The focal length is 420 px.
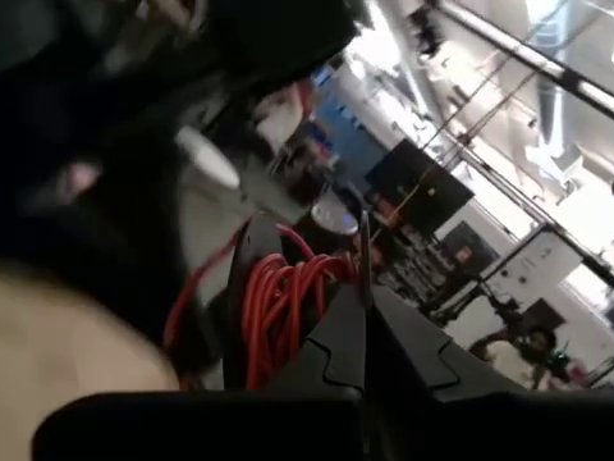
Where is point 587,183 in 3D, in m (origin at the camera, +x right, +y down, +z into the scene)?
(2.799, -0.465, 3.982)

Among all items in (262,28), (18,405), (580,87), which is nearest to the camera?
(262,28)

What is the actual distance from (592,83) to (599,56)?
728 millimetres

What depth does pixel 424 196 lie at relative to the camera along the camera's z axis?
2517mm

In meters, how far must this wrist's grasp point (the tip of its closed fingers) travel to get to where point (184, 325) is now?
0.064

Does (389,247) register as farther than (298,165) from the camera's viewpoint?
No

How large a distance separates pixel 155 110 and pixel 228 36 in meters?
0.031

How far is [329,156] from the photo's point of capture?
17.285 ft

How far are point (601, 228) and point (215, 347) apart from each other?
4741 millimetres

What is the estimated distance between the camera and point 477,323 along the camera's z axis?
318.8 cm

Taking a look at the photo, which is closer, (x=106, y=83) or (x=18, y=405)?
(x=106, y=83)

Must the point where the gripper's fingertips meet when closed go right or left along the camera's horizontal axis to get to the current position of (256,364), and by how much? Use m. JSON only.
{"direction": "left", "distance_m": 0.029}

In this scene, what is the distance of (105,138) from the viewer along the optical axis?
0.123m

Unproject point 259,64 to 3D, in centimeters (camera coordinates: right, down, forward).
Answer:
(-1.4, -4.7, 11.9)

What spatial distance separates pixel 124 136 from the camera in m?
0.126

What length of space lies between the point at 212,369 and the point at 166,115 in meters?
0.086

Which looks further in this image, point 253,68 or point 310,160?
point 310,160

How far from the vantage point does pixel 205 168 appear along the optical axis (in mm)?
1856

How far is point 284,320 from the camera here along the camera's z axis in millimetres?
117

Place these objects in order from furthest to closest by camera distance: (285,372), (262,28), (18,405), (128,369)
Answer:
(128,369) → (18,405) → (262,28) → (285,372)

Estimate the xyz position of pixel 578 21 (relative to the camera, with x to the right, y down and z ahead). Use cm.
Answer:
(176.9, -136.1, 260.1)

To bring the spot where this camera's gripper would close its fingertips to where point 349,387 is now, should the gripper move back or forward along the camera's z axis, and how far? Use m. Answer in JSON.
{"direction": "back", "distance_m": 0.050}

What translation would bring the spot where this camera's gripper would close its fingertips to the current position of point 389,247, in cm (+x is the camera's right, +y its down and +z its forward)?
(52.0, 9.3, 255.6)

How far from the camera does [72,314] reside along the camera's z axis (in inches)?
18.47

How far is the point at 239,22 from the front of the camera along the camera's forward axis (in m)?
0.116

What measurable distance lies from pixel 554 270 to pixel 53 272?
14.787 ft

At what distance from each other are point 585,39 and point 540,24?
0.417m
